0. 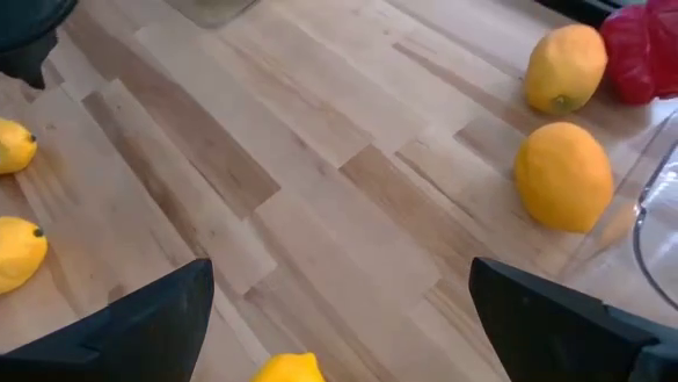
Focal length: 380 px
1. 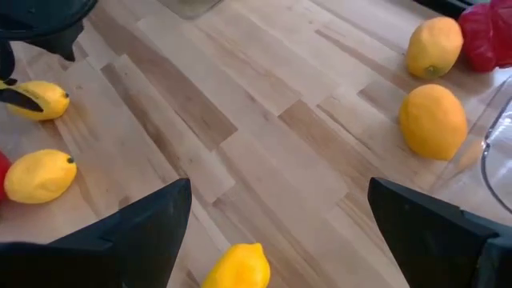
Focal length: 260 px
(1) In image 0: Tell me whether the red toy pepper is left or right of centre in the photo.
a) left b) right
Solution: b
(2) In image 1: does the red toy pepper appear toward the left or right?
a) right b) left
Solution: a
